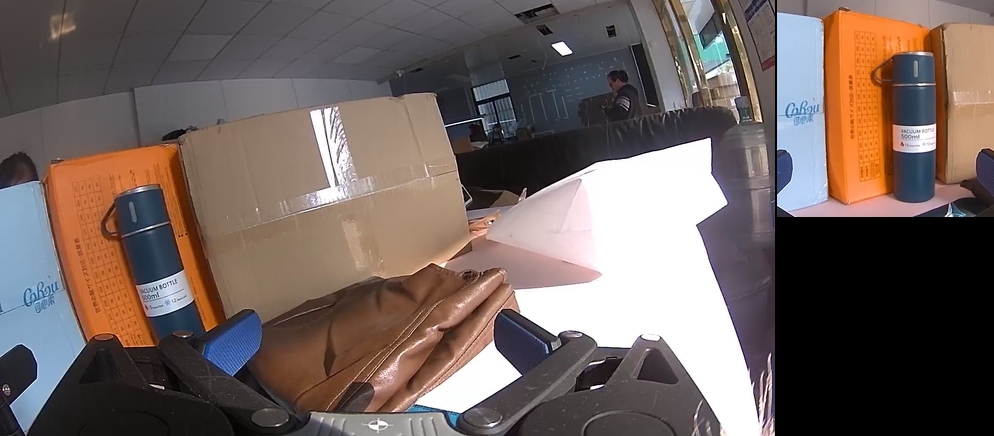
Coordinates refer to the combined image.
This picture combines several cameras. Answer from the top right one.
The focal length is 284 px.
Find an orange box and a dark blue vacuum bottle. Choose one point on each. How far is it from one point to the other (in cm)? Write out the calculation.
Orange box: pixel (858, 103), depth: about 40.4 cm
Dark blue vacuum bottle: pixel (914, 125), depth: about 39.0 cm
Difference in the image plane: about 8.6 cm
Depth difference = 40.4 - 39.0 = 1.4 cm
Distance = sqrt(difference in the image plane^2 + depth difference^2) = sqrt(8.6^2 + 1.4^2) = 8.7 cm
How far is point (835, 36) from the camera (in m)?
0.40
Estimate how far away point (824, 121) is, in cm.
40.1
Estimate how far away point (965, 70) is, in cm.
46.0
